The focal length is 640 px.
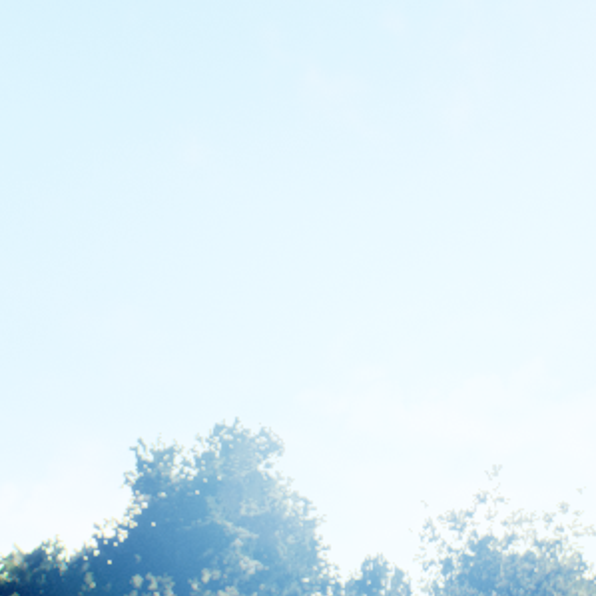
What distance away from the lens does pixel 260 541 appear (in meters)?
74.7

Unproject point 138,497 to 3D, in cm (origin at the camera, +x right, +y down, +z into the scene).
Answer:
(-1613, 2211, 7185)

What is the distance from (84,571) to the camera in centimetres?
6630

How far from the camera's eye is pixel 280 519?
76.0 metres

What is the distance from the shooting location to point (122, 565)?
64.7 metres

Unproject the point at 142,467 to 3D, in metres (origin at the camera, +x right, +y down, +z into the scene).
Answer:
(-17.28, 20.84, 79.43)

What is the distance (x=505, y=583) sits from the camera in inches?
1910

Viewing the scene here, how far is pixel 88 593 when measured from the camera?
61288mm

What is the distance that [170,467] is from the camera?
80.7 metres

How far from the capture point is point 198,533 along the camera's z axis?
63.7 metres

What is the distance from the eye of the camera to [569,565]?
161ft
